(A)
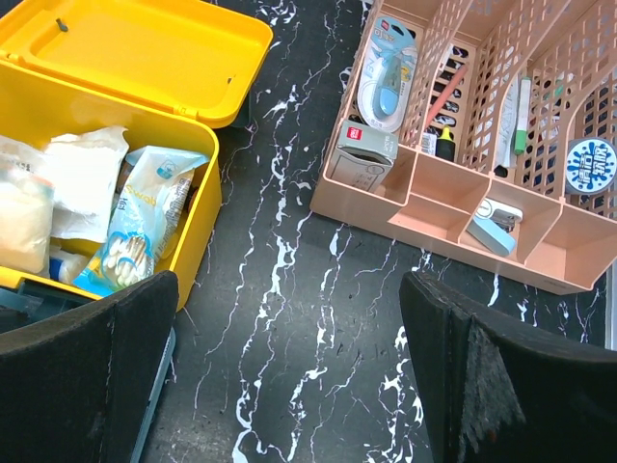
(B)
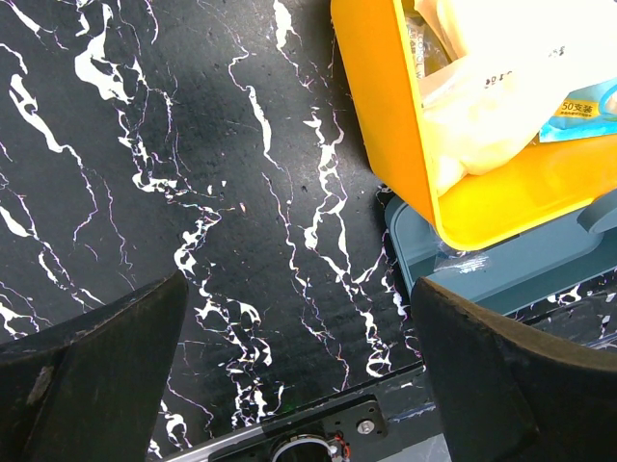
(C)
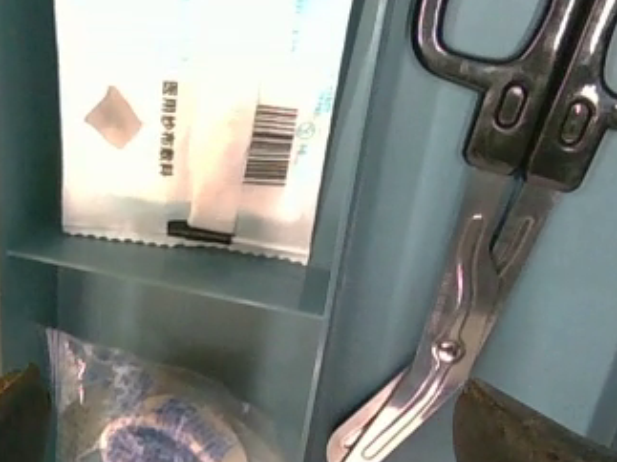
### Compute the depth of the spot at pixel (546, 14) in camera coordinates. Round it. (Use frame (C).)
The camera sees the spot at pixel (546, 14) at a depth of 15 centimetres.

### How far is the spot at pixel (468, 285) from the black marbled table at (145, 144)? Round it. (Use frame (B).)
A straight line from the spot at pixel (468, 285) to the black marbled table at (145, 144) would be 31 centimetres long.

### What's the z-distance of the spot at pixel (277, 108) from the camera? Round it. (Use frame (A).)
The photo places the spot at pixel (277, 108) at a depth of 47 centimetres.

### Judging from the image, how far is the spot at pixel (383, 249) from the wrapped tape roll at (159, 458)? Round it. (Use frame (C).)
Between the spot at pixel (383, 249) and the wrapped tape roll at (159, 458), the distance is 8 centimetres.

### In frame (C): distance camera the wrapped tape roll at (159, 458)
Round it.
The wrapped tape roll at (159, 458) lies at roughly 19 centimetres from the camera.

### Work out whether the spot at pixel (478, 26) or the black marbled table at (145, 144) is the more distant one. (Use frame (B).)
When the spot at pixel (478, 26) and the black marbled table at (145, 144) are compared by camera distance, the farther is the black marbled table at (145, 144).

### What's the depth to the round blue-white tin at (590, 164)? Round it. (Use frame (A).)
The round blue-white tin at (590, 164) is at a depth of 42 centimetres.

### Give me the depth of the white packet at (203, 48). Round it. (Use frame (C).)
In camera coordinates, the white packet at (203, 48) has a depth of 15 centimetres.

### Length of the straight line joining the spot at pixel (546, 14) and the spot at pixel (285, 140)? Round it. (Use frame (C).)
The vector from the spot at pixel (546, 14) to the spot at pixel (285, 140) has a length of 6 centimetres.

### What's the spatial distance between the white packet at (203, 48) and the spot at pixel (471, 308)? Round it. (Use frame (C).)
Between the white packet at (203, 48) and the spot at pixel (471, 308), the distance is 8 centimetres.

